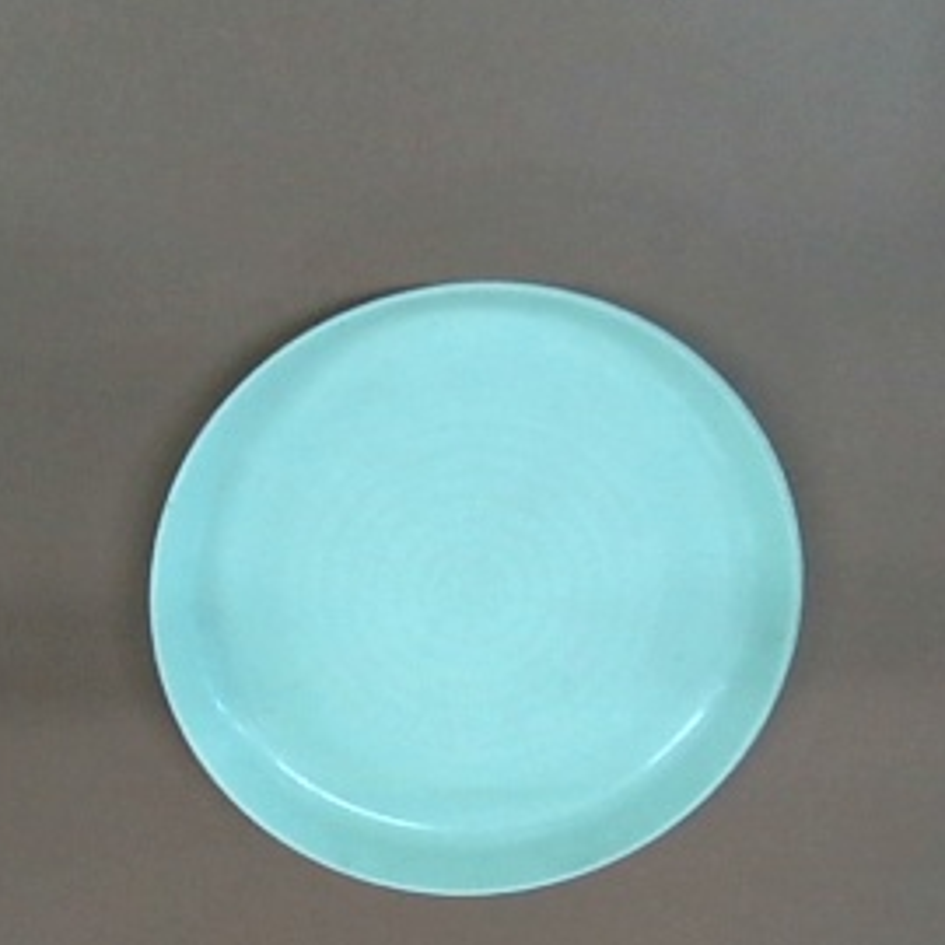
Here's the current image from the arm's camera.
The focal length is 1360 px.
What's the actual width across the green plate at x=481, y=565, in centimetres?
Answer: 18.7 cm
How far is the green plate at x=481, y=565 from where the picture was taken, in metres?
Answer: 0.397 m
